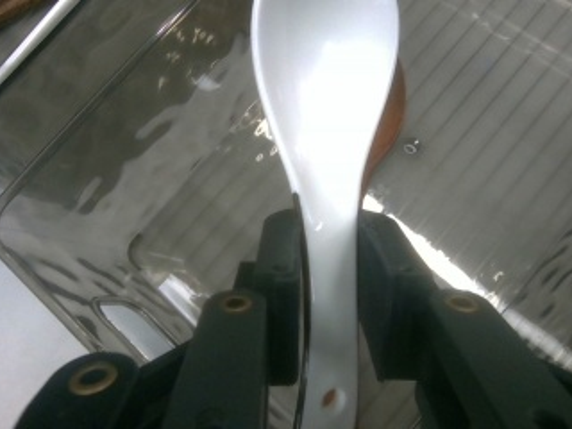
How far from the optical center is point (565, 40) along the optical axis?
18.1cm

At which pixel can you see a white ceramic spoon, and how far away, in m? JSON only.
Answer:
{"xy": [326, 88], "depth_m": 0.082}

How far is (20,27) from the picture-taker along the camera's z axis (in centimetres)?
22.5

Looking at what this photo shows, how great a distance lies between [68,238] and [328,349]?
0.362ft

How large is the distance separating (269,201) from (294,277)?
0.113 m

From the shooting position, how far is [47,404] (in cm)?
5.2

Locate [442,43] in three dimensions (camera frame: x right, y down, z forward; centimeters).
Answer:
(7.7, -8.4, 18.9)

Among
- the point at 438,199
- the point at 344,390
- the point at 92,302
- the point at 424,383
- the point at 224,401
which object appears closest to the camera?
the point at 224,401

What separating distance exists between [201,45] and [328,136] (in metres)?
0.087

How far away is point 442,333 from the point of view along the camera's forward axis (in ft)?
0.202

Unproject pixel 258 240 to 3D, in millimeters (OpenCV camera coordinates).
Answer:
(-13, 12, 183)

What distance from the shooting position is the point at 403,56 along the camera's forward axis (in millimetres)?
191

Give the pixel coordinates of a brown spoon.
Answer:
(394, 115)

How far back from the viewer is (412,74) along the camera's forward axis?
7.41 inches

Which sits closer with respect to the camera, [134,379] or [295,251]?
[134,379]

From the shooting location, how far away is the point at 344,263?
88 millimetres

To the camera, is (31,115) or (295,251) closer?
(295,251)

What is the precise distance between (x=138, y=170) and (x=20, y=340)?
0.109 m

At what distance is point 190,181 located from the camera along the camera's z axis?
0.192 m
